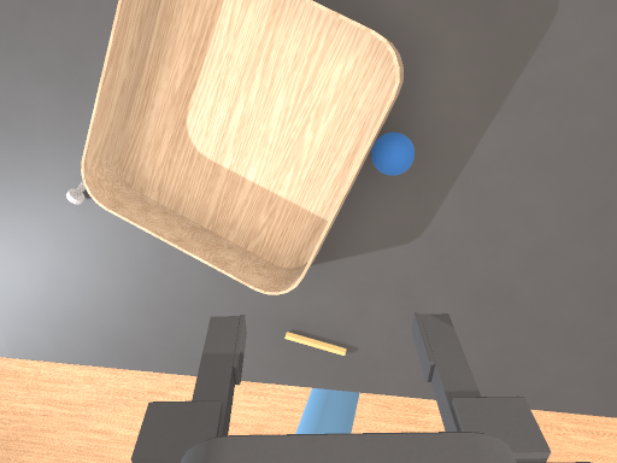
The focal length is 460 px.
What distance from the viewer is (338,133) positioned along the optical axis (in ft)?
1.48

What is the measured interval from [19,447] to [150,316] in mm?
1869

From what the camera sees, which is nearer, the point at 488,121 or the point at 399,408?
the point at 488,121

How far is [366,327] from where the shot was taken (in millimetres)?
519

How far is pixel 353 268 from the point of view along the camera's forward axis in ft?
1.64

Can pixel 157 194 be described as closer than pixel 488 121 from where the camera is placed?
No

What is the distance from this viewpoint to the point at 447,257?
47.0cm

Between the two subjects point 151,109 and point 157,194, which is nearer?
point 151,109

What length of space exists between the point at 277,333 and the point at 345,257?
0.13 m

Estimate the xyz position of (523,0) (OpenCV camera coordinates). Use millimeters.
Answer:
(178, -191, 383)

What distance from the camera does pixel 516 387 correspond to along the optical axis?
49.9 centimetres

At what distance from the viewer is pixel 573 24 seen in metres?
0.38

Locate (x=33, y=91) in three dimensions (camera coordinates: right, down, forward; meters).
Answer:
(-0.312, -0.159, 0.523)

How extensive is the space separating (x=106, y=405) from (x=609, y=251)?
177.9cm

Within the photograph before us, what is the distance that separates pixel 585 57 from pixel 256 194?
0.33 meters

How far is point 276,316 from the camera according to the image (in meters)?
0.54

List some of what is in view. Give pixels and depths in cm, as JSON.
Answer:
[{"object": "bin", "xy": [238, 128], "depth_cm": 47.6}, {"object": "bolt", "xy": [76, 194], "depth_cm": 53.9}, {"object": "ball", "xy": [393, 153], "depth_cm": 41.0}]

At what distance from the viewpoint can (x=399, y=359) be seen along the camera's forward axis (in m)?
0.52
